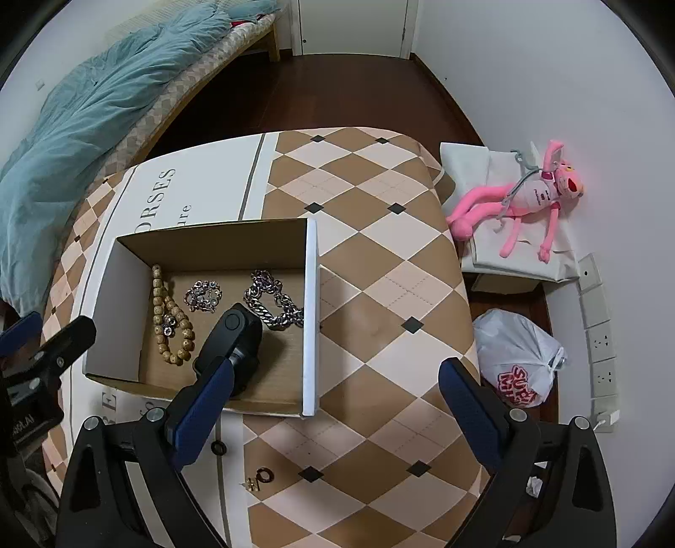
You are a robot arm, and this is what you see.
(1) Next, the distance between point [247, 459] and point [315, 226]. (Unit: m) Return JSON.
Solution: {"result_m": 0.179}
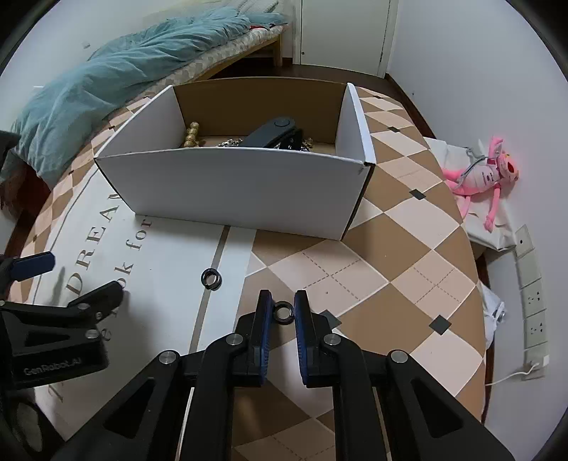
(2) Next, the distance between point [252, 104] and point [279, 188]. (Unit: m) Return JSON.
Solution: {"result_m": 0.122}
